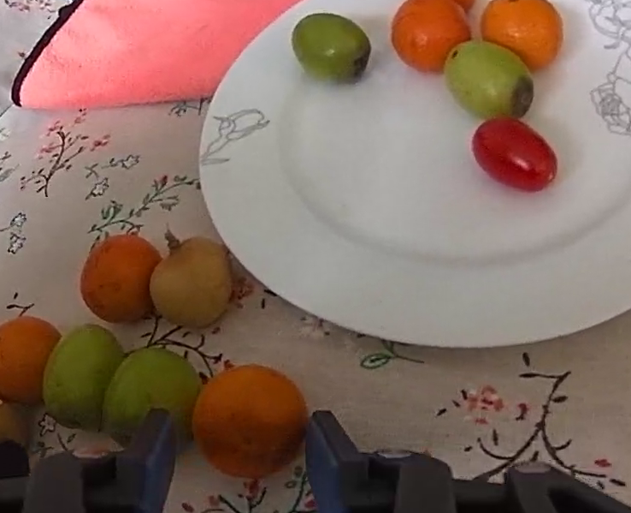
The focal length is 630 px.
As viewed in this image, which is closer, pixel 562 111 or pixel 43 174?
pixel 562 111

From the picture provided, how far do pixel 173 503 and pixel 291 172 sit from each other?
0.406 feet

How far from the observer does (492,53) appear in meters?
0.211

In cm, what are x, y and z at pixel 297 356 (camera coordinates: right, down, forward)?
(-0.5, 3.1, 19.6)

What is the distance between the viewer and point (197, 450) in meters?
0.187

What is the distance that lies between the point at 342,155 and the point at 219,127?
0.171 ft

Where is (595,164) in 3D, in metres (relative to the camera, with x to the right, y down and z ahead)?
(0.097, -0.031, 0.203)

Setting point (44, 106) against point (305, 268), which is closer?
point (305, 268)

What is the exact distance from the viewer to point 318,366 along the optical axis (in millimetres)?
192

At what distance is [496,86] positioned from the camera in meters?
0.209

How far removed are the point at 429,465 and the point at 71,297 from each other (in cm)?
18.8

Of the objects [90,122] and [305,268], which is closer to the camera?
[305,268]

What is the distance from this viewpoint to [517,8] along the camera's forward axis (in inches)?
8.64

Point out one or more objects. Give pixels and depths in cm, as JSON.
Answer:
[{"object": "white plate", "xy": [369, 249], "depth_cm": 20.4}, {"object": "red tomato", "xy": [516, 152], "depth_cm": 19.5}]

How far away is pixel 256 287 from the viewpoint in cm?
21.6

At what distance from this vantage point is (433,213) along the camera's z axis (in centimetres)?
21.0

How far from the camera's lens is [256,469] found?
0.165 meters

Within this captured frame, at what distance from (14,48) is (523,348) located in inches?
15.04
